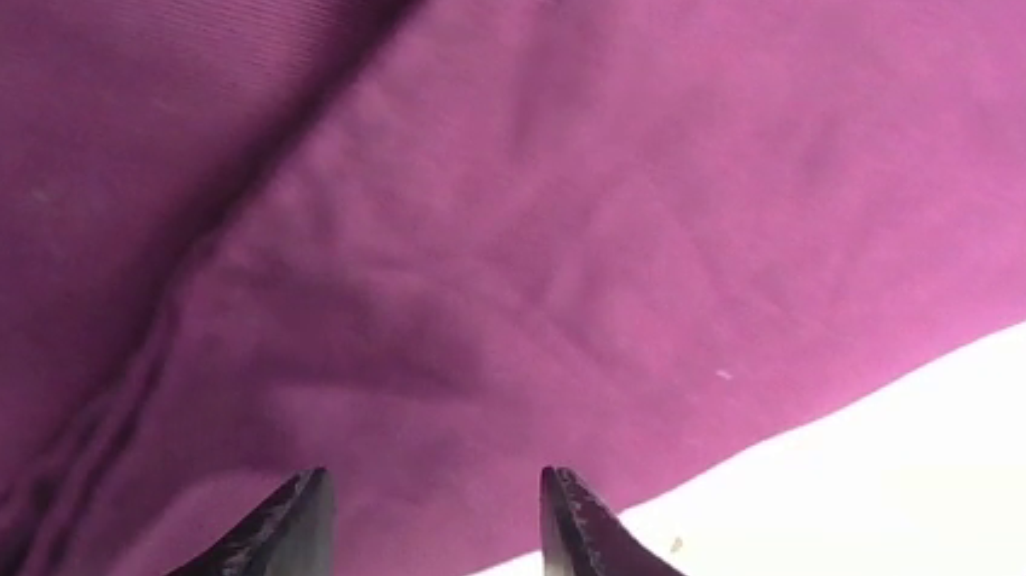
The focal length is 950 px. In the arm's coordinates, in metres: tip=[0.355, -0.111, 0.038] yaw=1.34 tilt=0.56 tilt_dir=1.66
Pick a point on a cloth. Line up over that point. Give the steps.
Cloth: pixel (42, 376)
Spot straight below the gripper: (378, 398)
Gap right in the image ≈ -0.048 m
Gap up in the image ≈ 0.025 m
Image right, in the arm's axes = (cos(yaw), sin(yaw)) = (cos(1.34), sin(1.34)) = (0.229, 0.973)
Image up, in the arm's axes = (-sin(yaw), cos(yaw)) = (-0.973, 0.229)
Move = gap right × image right + gap up × image up = -0.048 × (0.229, 0.973) + 0.025 × (-0.973, 0.229) = (-0.035, -0.041) m
New position = tip + move = (0.355, -0.111) + (-0.035, -0.041) = (0.320, -0.152) m
Distance to move = √((-0.035)² + (-0.041)²) = 0.054 m
Lined up before the move (within 0.02 m)? 0.054 ≥ 0.02, so no
